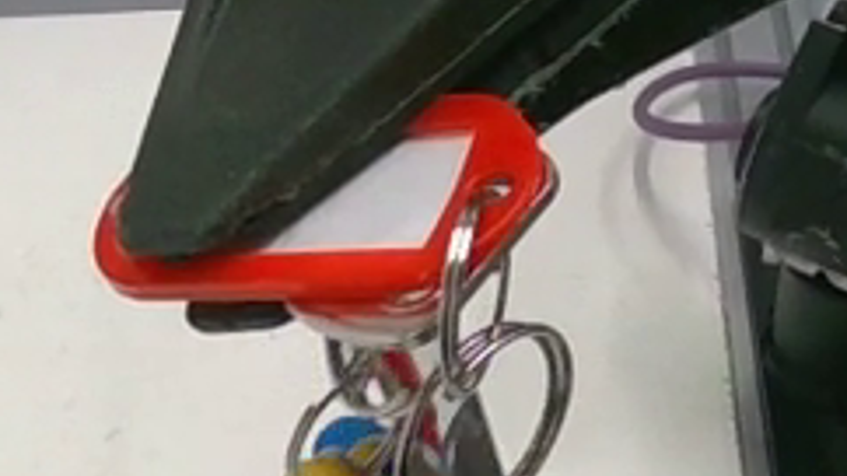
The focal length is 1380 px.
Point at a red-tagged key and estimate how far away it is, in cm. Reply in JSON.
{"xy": [365, 246], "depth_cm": 12.6}
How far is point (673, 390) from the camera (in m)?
0.529
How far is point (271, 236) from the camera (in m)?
0.129
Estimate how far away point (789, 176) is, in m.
0.419
